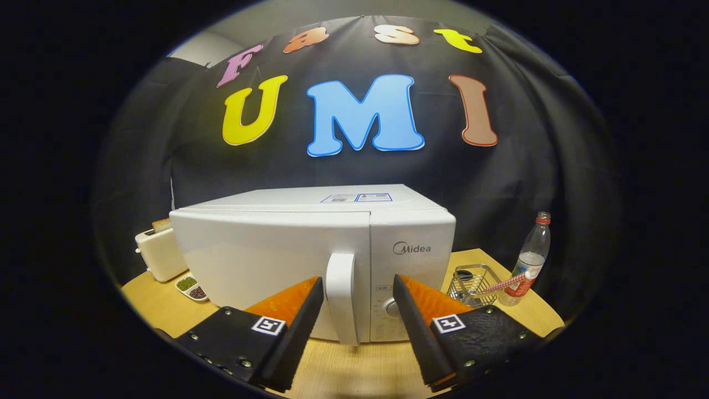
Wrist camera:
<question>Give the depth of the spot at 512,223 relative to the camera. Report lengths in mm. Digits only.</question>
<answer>431</answer>
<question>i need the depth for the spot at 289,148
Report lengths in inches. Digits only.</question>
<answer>20.4</answer>
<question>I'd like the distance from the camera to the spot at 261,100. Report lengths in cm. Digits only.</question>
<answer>48.3</answer>
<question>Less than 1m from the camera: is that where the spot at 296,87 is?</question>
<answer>Yes</answer>
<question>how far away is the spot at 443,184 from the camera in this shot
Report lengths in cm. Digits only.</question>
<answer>47.5</answer>
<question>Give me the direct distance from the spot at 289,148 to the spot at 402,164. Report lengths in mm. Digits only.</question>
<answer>351</answer>
